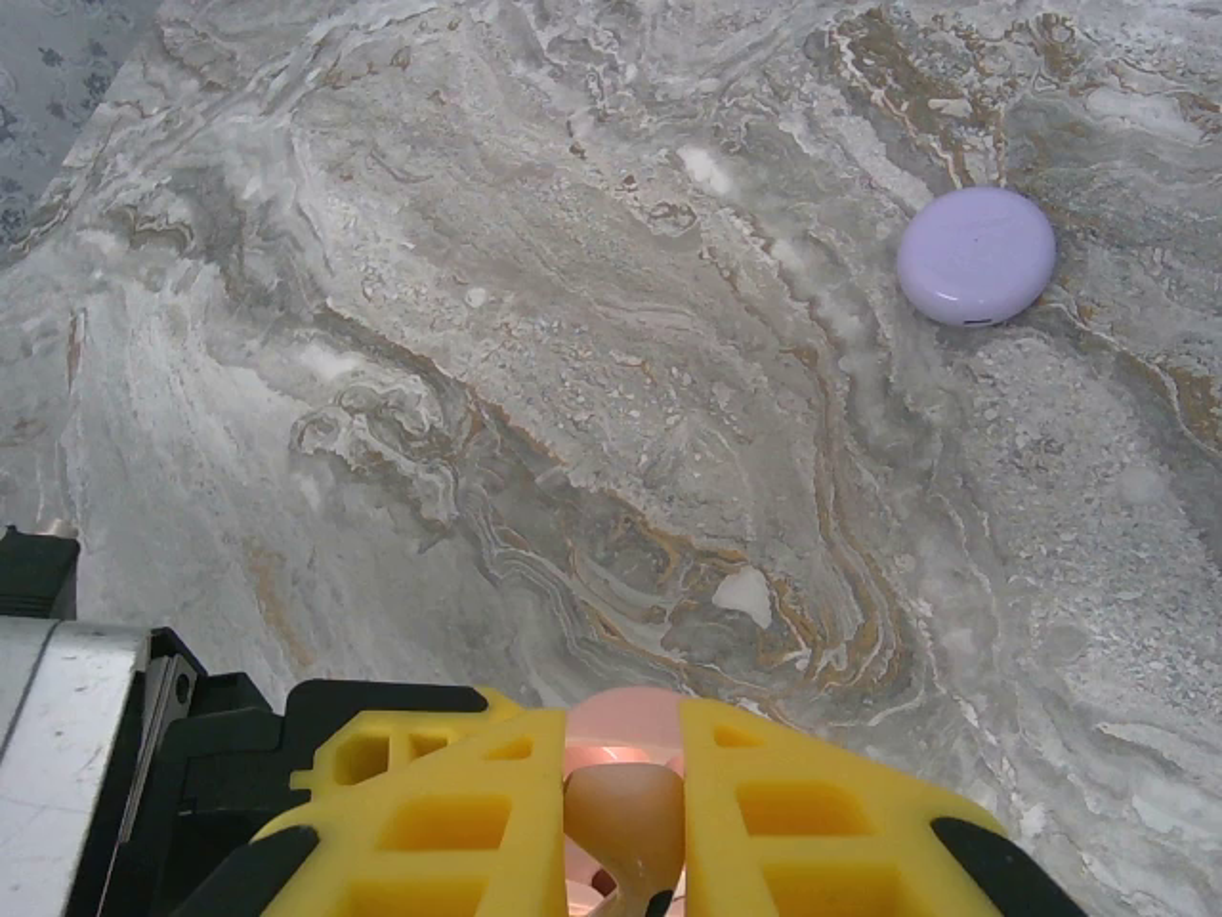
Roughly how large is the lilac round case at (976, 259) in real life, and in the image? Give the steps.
True size ~ 4.8 cm
Edge pixels: (976, 188), (976, 323)
Size in the image = 323 - 188 = 135 px
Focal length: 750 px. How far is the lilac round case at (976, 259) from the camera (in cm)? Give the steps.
Depth = focal length * true size / size in the image = 750 * 4.8 / 135 = 26.7 cm
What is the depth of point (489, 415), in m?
0.316
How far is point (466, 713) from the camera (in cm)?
15.2
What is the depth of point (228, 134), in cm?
43.6
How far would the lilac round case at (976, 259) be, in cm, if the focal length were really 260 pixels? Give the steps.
Depth = focal length * true size / size in the image = 260 * 4.8 / 135 = 9.2 cm
